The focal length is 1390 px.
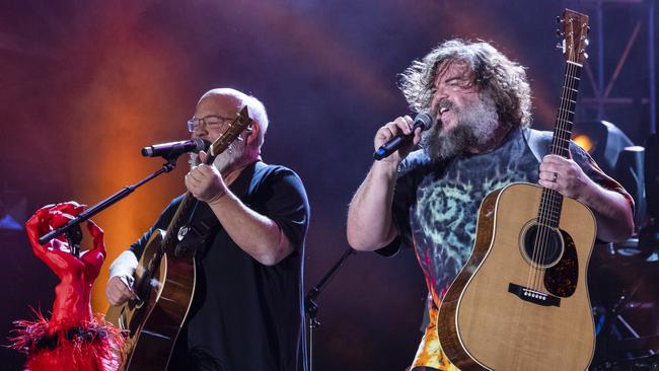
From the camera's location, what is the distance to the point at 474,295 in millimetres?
4883

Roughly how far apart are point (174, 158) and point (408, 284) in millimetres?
7123

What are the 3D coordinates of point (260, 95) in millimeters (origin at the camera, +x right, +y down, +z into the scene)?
(-667, -861, 13297)

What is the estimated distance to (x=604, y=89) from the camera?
14.0 m

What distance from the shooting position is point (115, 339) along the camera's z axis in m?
6.50

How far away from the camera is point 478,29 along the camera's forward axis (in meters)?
13.0

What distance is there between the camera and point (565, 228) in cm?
513

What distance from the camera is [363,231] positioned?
6.02m

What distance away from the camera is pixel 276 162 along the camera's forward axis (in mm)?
13359

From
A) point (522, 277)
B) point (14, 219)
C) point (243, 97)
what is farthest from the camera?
point (14, 219)

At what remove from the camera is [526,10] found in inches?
516

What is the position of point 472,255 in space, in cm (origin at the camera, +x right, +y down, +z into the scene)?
(53, 26, 509)

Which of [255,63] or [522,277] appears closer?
[522,277]

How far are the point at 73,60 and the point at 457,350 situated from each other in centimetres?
849

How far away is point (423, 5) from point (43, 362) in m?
7.84

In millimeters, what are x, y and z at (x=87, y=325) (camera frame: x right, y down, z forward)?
(-1130, 656, 6473)

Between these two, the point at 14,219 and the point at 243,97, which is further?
the point at 14,219

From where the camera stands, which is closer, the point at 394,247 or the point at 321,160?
the point at 394,247

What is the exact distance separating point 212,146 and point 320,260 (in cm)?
701

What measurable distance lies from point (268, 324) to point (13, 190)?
618 centimetres

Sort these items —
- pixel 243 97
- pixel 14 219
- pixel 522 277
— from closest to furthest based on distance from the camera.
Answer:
pixel 522 277, pixel 243 97, pixel 14 219

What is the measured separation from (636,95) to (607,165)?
173cm

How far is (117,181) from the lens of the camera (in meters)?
12.6
